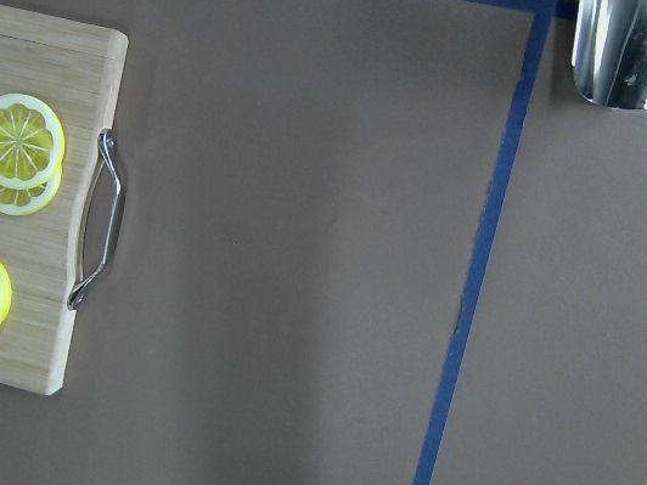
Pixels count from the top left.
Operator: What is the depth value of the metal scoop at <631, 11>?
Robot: around 12.1 inches
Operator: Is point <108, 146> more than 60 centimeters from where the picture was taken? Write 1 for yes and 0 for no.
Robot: 0
